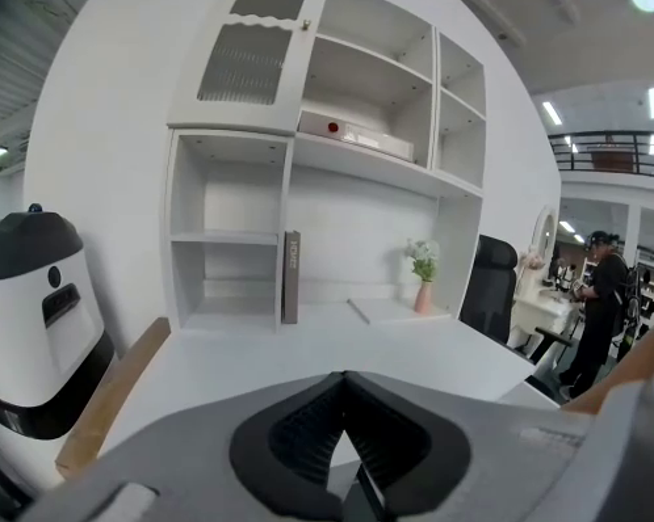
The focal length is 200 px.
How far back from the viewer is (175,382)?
0.296 metres

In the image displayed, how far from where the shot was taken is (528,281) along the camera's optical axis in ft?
3.743

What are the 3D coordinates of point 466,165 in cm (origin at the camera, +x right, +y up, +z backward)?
(56.7, 40.8, -66.7)

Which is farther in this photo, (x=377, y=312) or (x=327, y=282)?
(x=327, y=282)

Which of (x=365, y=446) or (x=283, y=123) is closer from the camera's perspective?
(x=365, y=446)

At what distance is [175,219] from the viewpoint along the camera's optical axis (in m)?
0.432

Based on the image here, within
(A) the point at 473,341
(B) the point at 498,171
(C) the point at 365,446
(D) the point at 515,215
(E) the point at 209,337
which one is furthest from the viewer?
(D) the point at 515,215

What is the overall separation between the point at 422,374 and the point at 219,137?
73.7cm

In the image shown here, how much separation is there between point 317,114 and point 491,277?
1.193 meters

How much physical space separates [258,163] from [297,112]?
0.900 feet

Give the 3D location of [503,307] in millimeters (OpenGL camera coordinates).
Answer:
(1071, -273, -916)

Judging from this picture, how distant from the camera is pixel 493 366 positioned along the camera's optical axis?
40.8cm

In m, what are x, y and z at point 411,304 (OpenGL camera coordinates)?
(0.368, -0.191, -0.800)

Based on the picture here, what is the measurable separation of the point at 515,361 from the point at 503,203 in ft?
3.484

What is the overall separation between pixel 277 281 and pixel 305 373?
0.235 m

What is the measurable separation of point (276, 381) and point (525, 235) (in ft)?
6.322

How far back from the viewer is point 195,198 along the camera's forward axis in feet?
1.782

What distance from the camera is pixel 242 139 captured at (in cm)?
42.4

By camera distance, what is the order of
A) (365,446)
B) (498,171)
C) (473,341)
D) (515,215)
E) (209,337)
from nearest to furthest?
(365,446) → (209,337) → (473,341) → (498,171) → (515,215)

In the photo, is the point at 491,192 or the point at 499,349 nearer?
the point at 499,349

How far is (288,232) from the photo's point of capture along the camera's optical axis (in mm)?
533

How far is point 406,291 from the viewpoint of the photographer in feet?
2.914

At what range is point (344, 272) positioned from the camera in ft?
2.668
